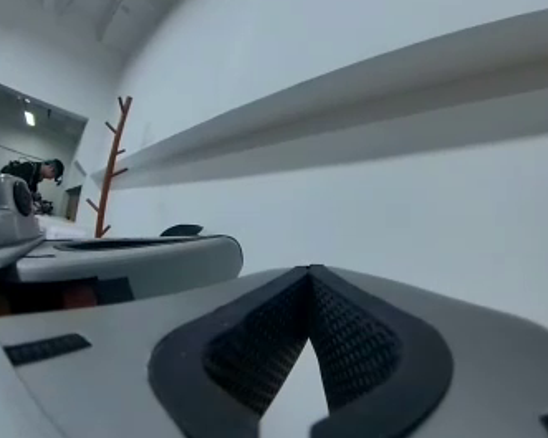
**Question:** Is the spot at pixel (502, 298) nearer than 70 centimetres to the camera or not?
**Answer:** yes

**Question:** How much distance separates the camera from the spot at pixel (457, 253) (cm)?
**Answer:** 40.8 centimetres

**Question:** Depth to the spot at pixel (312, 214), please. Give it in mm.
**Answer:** 644 millimetres

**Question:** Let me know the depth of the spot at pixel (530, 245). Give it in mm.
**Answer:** 317 millimetres

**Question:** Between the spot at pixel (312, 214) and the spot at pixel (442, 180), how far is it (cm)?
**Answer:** 32.4 centimetres

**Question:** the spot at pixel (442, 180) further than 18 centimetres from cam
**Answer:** yes

